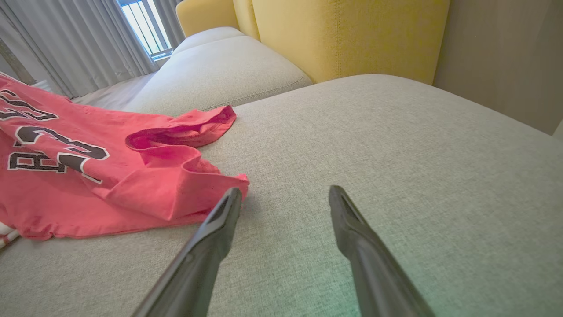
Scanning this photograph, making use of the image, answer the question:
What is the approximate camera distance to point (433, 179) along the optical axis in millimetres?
169

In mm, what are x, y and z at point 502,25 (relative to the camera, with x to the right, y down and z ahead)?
(440, -301, 401)

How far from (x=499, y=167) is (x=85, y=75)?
163.68 inches

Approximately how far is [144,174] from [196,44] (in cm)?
164.3

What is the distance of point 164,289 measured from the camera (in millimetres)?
64

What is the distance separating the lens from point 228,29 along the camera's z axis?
1.775 meters

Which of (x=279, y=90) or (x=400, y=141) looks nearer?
(x=400, y=141)

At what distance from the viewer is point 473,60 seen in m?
0.475

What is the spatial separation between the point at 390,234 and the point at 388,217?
0.046 ft

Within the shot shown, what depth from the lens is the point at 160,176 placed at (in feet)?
0.571

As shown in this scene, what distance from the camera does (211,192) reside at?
0.520ft

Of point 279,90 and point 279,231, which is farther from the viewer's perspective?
point 279,90

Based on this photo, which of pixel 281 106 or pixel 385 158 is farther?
pixel 281 106

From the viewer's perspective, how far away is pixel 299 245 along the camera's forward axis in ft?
0.482

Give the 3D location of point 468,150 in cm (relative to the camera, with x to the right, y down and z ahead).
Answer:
(16.6, -2.2, 18.8)

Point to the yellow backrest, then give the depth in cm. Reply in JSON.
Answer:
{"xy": [352, 35], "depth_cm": 46.4}

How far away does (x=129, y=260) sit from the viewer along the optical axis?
15.9cm

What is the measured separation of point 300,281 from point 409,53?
594mm
